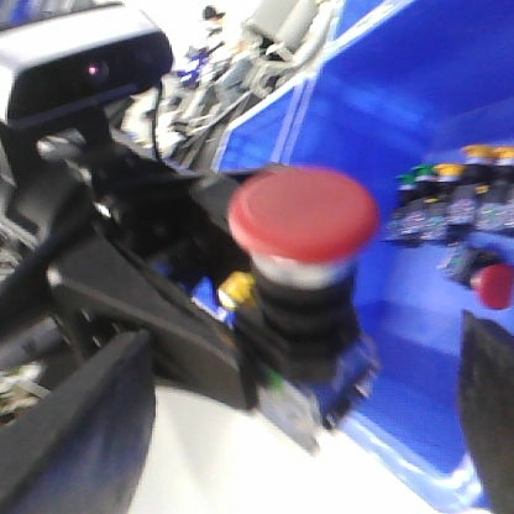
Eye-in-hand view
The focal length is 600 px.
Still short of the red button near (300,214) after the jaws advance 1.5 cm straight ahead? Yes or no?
Yes.
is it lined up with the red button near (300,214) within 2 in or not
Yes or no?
Yes.
